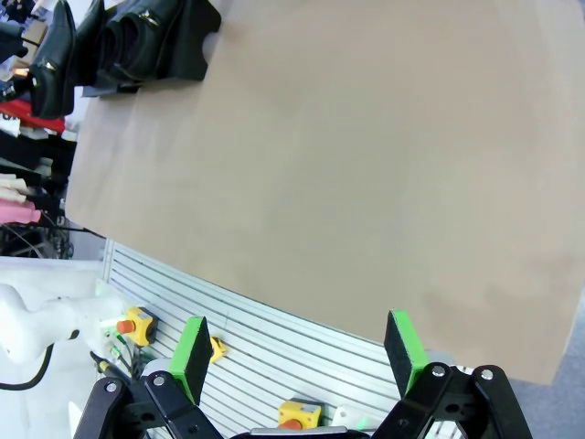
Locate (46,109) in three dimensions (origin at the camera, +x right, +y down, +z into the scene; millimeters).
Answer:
(-501, -237, 509)

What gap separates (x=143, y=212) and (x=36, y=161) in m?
1.323

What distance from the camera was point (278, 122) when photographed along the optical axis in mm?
518

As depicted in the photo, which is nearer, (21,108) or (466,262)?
(466,262)

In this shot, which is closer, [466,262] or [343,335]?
[466,262]

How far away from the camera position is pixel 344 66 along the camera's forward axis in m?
0.473

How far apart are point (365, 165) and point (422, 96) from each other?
0.430 ft

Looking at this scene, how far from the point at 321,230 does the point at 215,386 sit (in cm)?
49.1

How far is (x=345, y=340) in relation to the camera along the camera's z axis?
578mm

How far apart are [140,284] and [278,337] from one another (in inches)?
17.63

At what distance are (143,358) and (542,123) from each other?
3.305 ft

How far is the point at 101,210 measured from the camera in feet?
2.404

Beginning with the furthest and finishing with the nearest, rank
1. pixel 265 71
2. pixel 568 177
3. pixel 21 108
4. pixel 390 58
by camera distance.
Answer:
pixel 21 108 → pixel 265 71 → pixel 390 58 → pixel 568 177

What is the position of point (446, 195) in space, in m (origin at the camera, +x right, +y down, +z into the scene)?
(0.197, -0.040, 0.397)

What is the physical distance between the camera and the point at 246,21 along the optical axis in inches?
22.46

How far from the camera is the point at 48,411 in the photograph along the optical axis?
5.020 ft

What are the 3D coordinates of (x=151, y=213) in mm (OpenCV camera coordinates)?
(-293, -27, 640)

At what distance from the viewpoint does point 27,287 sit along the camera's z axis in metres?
1.428

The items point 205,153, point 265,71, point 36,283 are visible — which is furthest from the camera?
point 36,283

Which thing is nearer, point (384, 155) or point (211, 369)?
point (384, 155)

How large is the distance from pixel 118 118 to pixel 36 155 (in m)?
1.127

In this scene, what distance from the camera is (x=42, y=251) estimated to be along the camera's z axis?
299.9 cm

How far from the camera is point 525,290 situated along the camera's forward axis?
0.340 meters
